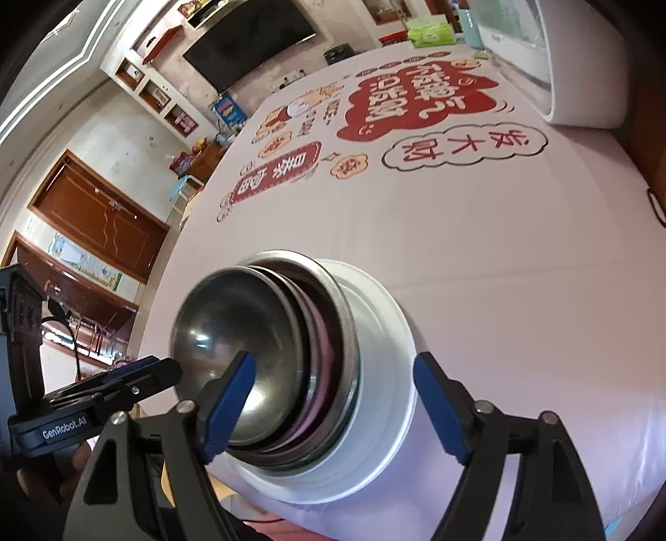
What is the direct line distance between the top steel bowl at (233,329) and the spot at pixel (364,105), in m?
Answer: Just about 0.462 m.
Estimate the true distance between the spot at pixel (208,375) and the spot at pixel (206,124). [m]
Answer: My estimate is 2.858 m.
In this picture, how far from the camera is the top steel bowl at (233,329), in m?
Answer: Maybe 0.147 m.
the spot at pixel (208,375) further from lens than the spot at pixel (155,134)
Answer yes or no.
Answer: No
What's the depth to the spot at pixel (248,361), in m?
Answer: 0.104 m.
